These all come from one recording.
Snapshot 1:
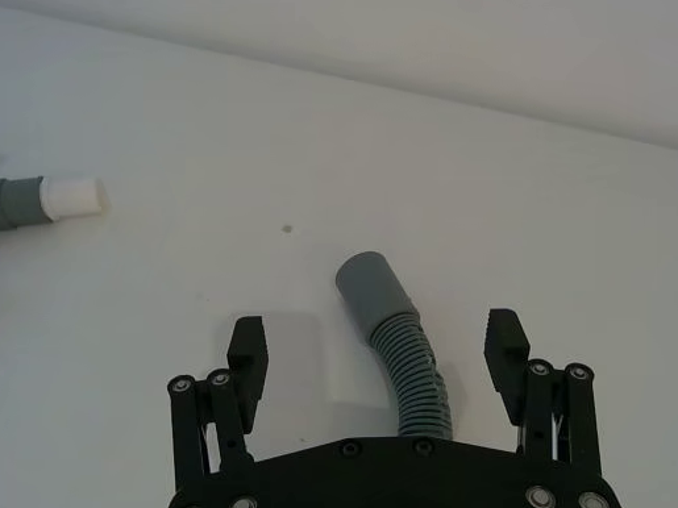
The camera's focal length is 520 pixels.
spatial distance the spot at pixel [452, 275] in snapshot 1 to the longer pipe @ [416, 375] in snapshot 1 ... 74 mm.
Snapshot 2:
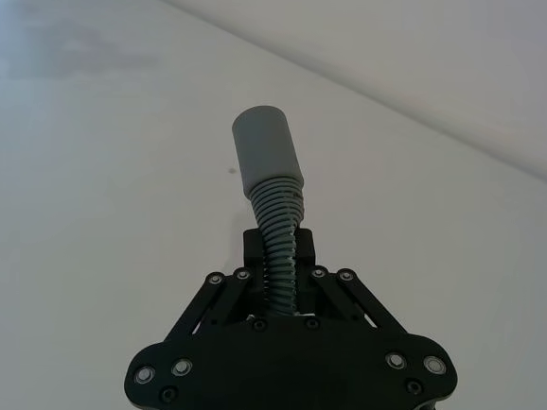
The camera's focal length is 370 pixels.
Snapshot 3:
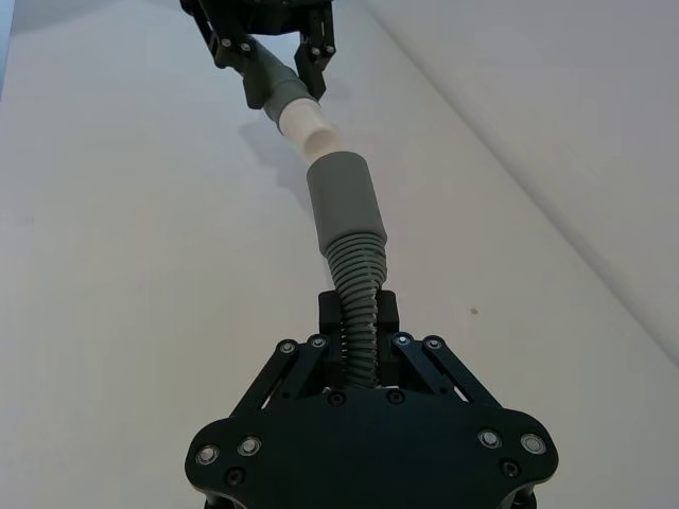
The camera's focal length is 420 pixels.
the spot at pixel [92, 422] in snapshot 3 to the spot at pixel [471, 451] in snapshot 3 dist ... 200 mm.
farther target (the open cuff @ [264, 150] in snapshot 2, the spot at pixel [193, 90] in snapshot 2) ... The spot at pixel [193, 90] in snapshot 2.
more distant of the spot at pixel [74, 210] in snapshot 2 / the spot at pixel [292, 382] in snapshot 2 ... The spot at pixel [74, 210] in snapshot 2.
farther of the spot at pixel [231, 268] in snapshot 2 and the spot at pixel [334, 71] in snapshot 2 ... The spot at pixel [334, 71] in snapshot 2.
